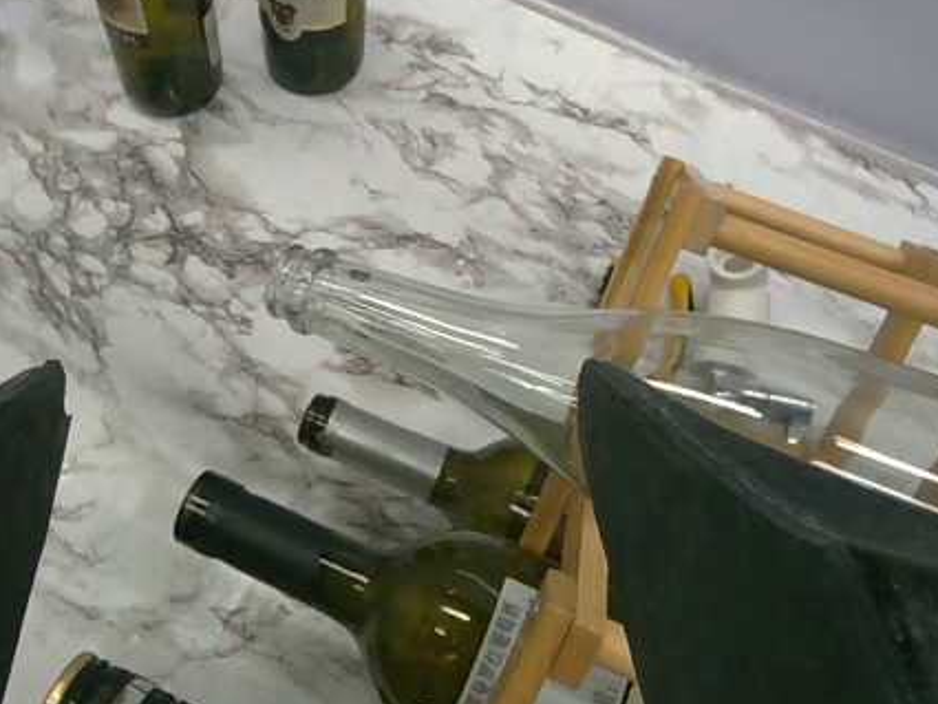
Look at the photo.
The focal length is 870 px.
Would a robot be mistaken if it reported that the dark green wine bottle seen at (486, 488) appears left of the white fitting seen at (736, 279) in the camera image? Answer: No
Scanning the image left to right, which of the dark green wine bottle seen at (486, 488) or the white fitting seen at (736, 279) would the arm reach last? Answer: The white fitting
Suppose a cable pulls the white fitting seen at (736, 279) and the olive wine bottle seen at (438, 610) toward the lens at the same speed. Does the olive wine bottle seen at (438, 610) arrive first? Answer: Yes
